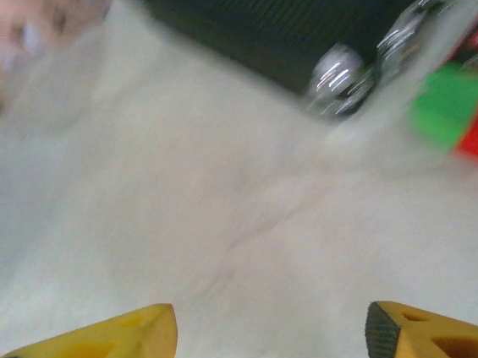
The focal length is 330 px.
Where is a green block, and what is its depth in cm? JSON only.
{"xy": [444, 111], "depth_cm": 18.0}
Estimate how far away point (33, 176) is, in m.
0.300
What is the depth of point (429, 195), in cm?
20.2
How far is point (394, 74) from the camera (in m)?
0.219
